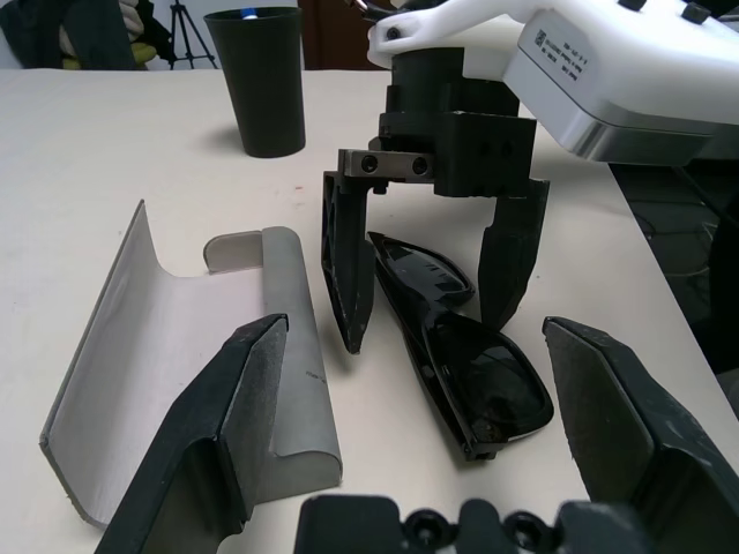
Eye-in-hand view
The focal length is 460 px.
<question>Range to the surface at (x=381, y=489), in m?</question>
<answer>approx. 0.162m</answer>
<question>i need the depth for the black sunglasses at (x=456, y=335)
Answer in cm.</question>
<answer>approx. 19.8cm</answer>
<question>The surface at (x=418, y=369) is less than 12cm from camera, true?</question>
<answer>nope</answer>
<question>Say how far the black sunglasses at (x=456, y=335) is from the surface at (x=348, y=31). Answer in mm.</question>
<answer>approx. 1086mm</answer>
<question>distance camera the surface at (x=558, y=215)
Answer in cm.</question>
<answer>approx. 30.9cm</answer>
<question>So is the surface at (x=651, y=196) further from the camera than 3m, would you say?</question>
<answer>nope</answer>
